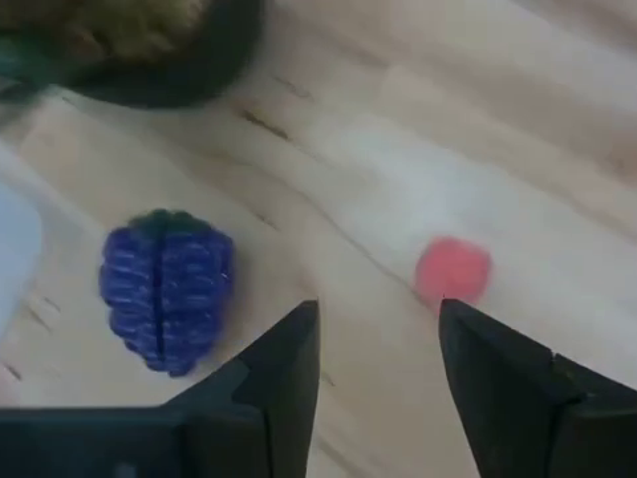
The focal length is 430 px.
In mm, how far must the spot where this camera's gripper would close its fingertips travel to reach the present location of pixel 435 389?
72

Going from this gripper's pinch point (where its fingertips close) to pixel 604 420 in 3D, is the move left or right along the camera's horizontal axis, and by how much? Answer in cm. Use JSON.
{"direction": "right", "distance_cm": 1.7}

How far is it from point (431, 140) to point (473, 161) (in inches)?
0.75

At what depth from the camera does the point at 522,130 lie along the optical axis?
168 millimetres

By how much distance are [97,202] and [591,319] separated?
22.0 cm

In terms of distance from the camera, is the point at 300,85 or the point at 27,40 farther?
the point at 300,85

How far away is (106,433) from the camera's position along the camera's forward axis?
0.118ft

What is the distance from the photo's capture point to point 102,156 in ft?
0.710

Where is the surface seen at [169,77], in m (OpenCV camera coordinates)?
(-0.054, -0.058, 0.159)

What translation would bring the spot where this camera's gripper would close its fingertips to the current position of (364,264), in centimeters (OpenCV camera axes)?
(0.3, -0.9, 6.8)

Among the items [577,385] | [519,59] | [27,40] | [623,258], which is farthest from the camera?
[519,59]

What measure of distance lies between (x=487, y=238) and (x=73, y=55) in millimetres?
152

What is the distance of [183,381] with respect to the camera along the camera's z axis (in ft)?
0.615

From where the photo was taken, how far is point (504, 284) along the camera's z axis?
16.1cm

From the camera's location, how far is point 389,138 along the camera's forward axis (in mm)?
181

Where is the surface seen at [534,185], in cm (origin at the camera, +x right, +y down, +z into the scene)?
(8.4, -2.1, 16.4)

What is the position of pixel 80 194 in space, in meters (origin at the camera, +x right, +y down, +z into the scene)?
(-0.116, -0.022, 0.216)

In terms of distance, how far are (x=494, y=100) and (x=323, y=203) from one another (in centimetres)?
8.2

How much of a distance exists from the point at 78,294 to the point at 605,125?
0.784 ft

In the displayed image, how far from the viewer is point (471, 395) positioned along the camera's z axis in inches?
3.33

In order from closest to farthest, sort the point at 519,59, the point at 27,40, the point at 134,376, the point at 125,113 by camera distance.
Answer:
1. the point at 27,40
2. the point at 519,59
3. the point at 134,376
4. the point at 125,113

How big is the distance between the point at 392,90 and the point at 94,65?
11.2 cm

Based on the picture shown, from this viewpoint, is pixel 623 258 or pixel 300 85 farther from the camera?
pixel 300 85

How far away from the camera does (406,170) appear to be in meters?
0.178

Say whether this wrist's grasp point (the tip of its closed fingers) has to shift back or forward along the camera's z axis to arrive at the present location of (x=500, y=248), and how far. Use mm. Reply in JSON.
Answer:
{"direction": "forward", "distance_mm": 55}

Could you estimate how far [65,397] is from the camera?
0.201 m
